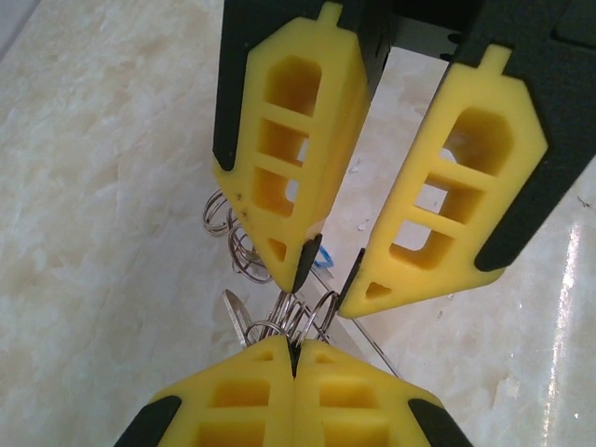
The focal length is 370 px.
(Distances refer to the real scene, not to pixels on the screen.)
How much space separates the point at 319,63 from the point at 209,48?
374mm

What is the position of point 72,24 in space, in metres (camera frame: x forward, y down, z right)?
(0.464, -0.259, -0.282)

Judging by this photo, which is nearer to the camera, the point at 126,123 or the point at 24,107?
the point at 126,123

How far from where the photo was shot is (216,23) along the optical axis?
0.404m

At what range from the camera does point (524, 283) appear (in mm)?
248

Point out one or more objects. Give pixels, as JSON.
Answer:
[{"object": "thin key blade", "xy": [236, 314]}]

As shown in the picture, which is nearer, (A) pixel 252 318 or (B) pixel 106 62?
(A) pixel 252 318

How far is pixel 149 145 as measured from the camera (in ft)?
1.201

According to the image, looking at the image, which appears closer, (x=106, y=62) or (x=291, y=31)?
(x=291, y=31)

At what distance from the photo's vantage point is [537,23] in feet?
0.183

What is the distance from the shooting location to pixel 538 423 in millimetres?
221

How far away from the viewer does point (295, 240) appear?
86 millimetres

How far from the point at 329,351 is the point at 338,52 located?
63mm

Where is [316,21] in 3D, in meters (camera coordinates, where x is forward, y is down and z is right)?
(0.066, -0.037, 0.004)

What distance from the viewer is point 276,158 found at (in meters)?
0.080

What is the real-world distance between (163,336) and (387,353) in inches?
6.92

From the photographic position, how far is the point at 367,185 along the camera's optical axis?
299mm

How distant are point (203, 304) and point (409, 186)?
25.4cm
